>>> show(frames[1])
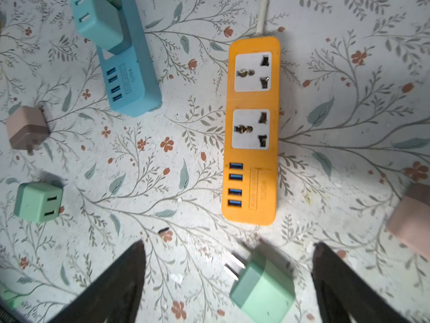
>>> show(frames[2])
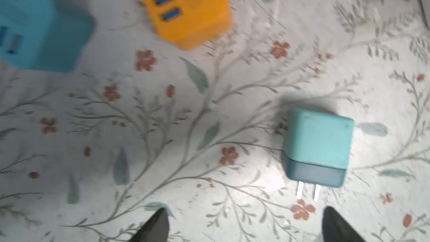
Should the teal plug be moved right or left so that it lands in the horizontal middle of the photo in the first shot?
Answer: right
